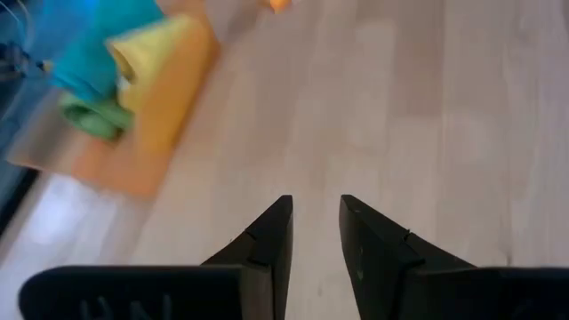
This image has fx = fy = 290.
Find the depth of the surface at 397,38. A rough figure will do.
12 in from the camera.

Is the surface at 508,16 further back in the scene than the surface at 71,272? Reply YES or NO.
YES.

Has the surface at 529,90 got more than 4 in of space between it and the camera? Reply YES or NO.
YES.

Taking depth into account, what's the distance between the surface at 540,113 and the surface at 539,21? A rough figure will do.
roughly 4 in

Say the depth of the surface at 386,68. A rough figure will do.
The depth is 12 in.

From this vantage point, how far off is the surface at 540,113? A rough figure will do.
About 9 in.

